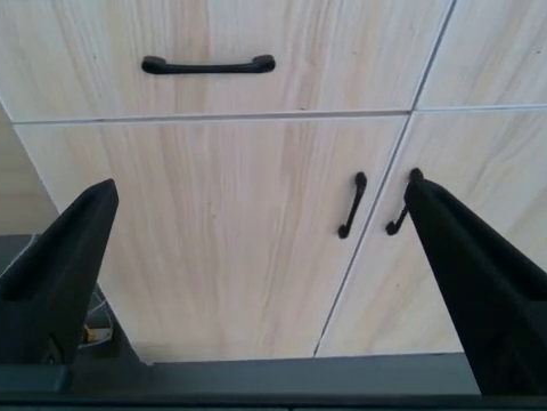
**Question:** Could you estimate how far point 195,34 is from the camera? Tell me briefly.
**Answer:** The distance between the lens and point 195,34 is 347 millimeters.

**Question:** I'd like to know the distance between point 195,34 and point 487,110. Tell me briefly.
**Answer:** Measured in 3D, the distance from point 195,34 to point 487,110 is 365 millimeters.

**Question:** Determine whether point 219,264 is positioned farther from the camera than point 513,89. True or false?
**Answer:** True.

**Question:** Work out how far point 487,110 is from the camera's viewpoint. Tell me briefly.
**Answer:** Point 487,110 is at a depth of 486 millimeters.

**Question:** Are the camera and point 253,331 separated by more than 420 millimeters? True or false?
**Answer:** True.

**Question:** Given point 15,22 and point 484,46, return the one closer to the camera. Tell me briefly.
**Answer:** Between point 484,46 and point 15,22, the nearer to the camera turns out to be point 15,22.

